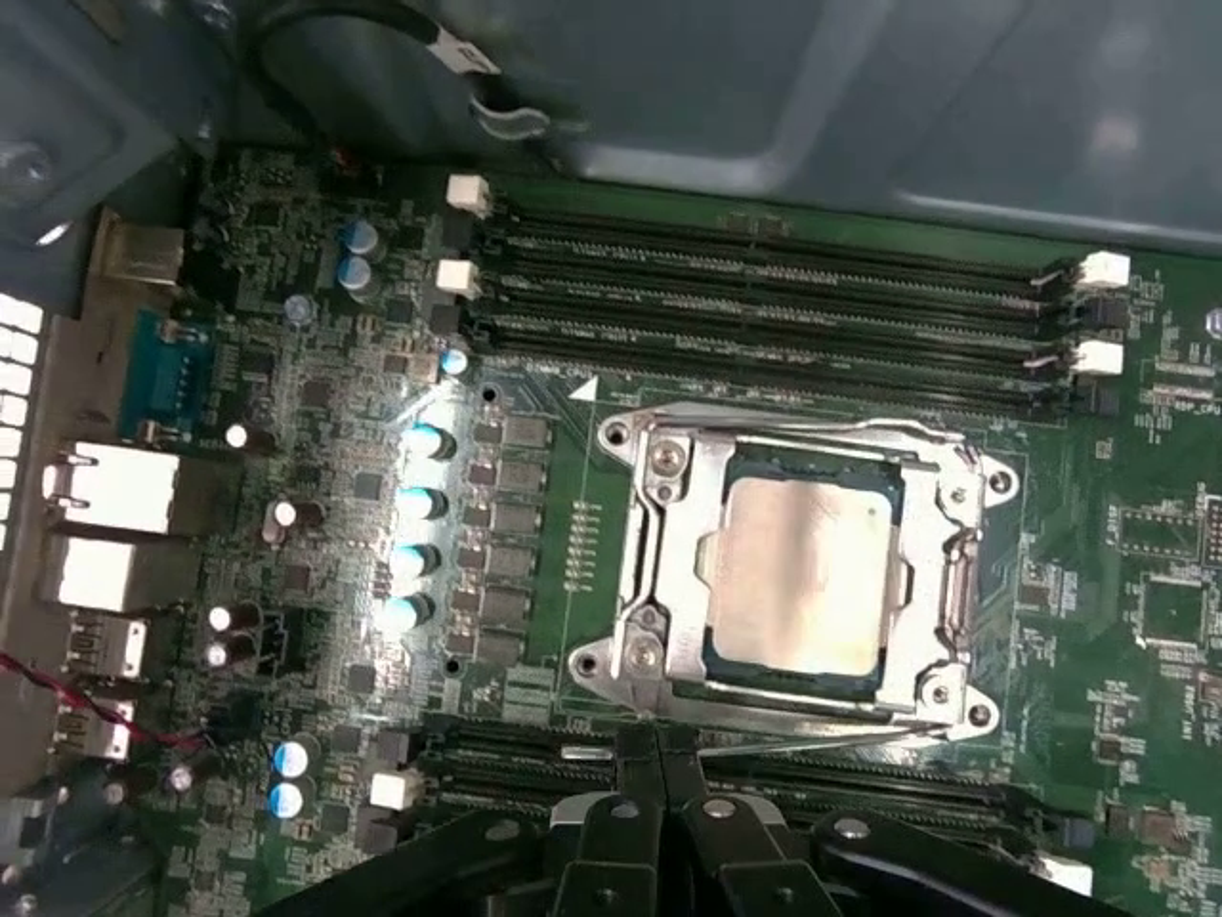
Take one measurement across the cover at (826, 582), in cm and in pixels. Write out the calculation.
True span ≈ 8.2 cm
Opposite edges: (622, 564), (972, 595)
Span in the image = √((972 − 622)² + (595 − 564)²) = 351 px
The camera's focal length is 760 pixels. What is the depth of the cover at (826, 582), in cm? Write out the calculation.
Distance from the camera = focal length × true span ÷ span in the image = 760 × 8.2 ÷ 351 = 17.8 cm
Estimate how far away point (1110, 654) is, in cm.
18.1
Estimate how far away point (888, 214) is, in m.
0.19
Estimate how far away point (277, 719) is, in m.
0.18
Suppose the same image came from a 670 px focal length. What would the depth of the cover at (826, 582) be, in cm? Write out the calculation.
Distance from the camera = focal length × true span ÷ span in the image = 670 × 8.2 ÷ 351 = 15.7 cm
